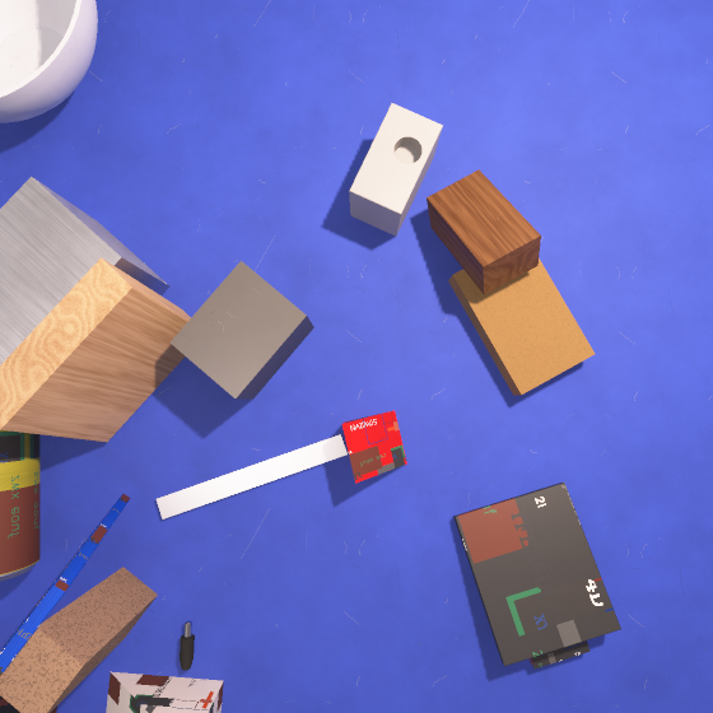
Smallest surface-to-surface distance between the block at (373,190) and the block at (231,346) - 3.5 inches
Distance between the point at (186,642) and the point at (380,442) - 8.2 inches
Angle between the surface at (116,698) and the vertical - 45 degrees
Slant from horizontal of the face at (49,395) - 78 degrees
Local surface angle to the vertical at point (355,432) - 45 degrees
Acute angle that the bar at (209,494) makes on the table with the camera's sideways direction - 19 degrees
